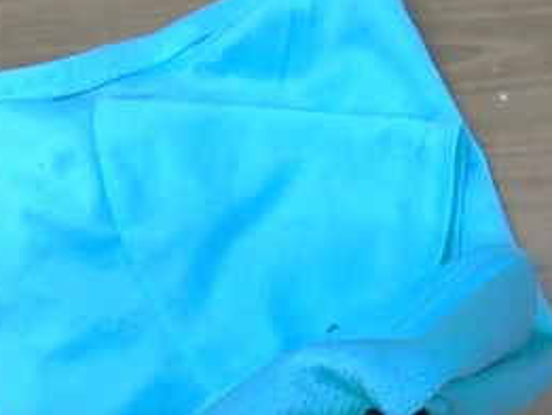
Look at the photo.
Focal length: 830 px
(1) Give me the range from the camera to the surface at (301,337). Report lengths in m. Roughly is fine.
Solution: around 0.31 meters
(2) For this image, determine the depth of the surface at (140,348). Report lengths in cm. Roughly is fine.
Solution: around 33 centimeters
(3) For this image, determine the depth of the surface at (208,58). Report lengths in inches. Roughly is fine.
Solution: around 14 inches
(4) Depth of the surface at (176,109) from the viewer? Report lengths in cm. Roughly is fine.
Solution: around 34 centimeters
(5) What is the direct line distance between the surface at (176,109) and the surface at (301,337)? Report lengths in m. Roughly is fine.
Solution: around 0.10 meters
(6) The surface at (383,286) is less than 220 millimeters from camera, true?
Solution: nope
